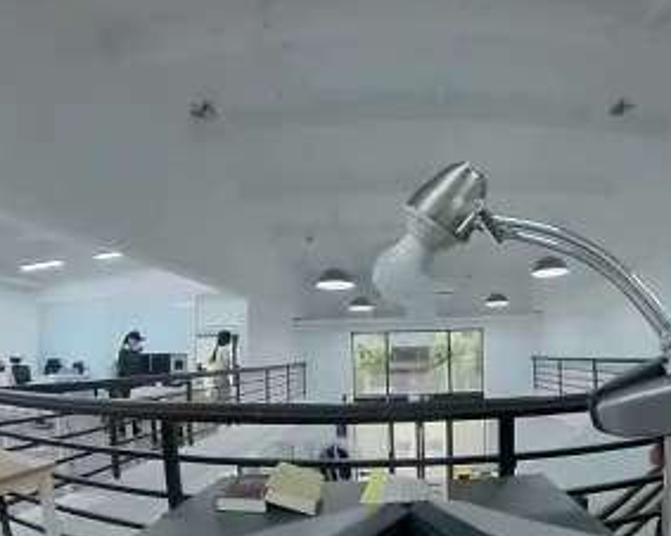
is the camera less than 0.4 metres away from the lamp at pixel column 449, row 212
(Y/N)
Y
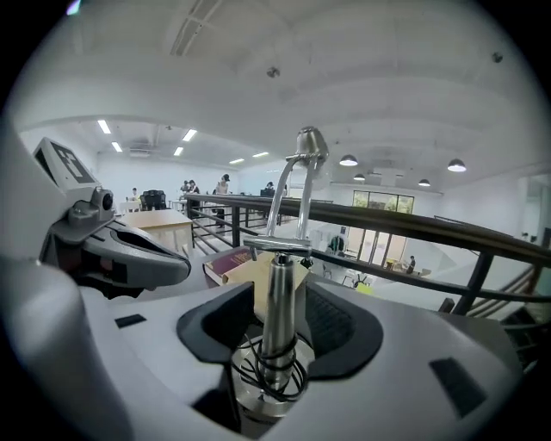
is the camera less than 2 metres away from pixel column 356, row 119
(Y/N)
N
